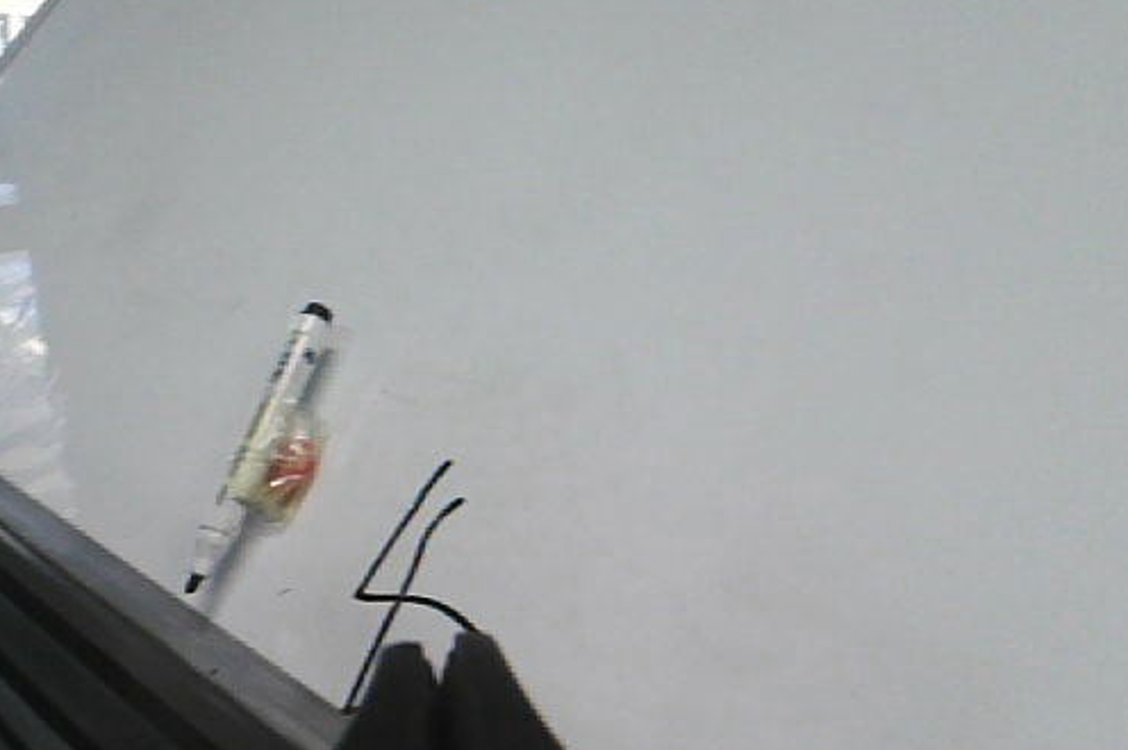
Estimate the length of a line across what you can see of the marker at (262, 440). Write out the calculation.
Physical size ≈ 13.1 cm
Edges: (192, 591), (324, 307)
Size in pixels = √((324 − 192)² + (591 − 307)²) = 313 px
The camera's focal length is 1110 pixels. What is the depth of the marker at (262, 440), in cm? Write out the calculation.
Distance = focal length × physical size / size in pixels = 1110 × 13.1 / 313 = 46.5 cm
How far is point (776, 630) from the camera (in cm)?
31.9
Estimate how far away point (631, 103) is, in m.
0.459
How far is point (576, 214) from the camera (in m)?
0.446
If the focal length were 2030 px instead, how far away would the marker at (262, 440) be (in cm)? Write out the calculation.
Distance = focal length × physical size / size in pixels = 2030 × 13.1 / 313 = 85.0 cm
